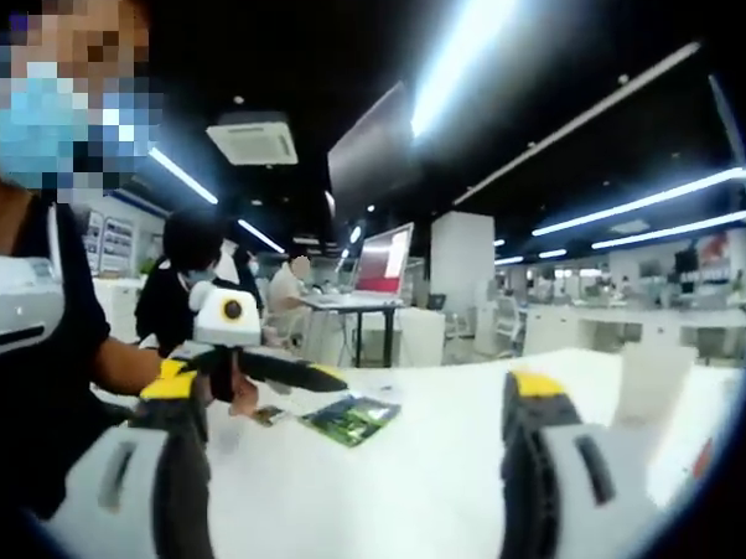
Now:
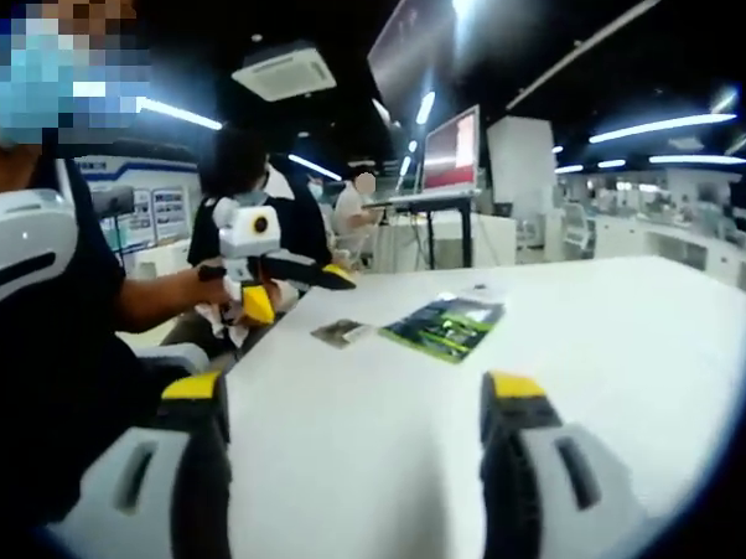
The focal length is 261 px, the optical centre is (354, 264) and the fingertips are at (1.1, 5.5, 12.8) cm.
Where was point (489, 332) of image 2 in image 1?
[383, 427]
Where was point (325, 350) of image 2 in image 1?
[255, 427]
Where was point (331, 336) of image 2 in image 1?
[260, 417]
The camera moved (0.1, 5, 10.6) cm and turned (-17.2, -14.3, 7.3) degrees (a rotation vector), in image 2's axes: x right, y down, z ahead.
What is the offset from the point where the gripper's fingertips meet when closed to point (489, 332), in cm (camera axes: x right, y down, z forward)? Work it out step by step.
Match in image 1: (383, 427)
Lens distortion: too large to triangulate
Depth ≈ 27.8 cm
Right of the camera ≈ 16.4 cm
Down from the camera ≈ 8.2 cm
Offset = (right, down, depth) − fingertips = (16.4, 8.2, 27.8) − (1.1, 5.5, 12.8) = (15.3, 2.7, 15.0) cm
Is that point where the fingertips would close? no
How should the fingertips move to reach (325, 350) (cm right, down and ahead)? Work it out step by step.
Match in image 1: (255, 427)
Lens distortion: too large to triangulate
Depth ≈ 28.9 cm
Right of the camera ≈ -3.4 cm
Down from the camera ≈ 9.9 cm
Offset = (right, down, depth) − fingertips = (-3.4, 9.9, 28.9) − (1.1, 5.5, 12.8) = (-4.5, 4.4, 16.1) cm
Is that point where the fingertips would close? no
